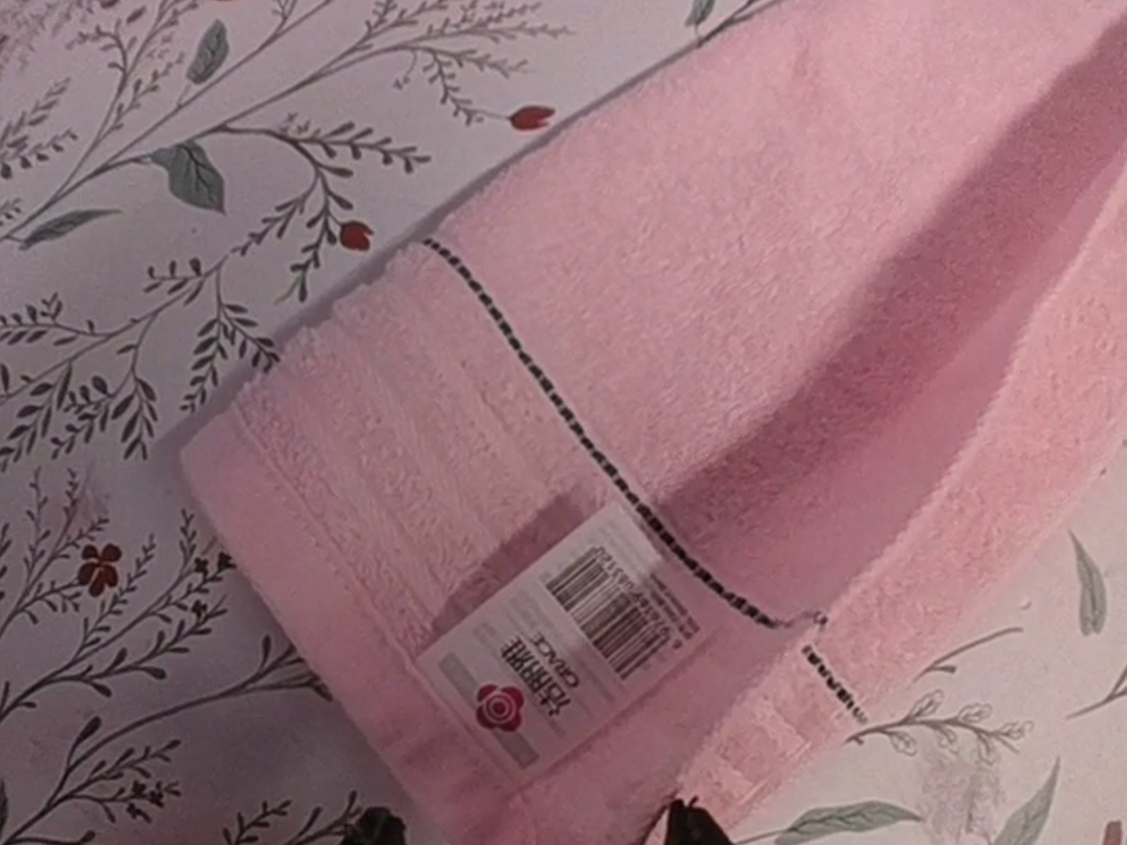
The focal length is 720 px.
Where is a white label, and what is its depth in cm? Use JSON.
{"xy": [566, 646], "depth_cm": 14.7}
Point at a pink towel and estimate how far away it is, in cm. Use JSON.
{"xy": [800, 335], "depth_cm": 15.9}
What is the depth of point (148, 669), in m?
0.15
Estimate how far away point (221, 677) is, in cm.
15.2
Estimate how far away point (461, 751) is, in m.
0.14
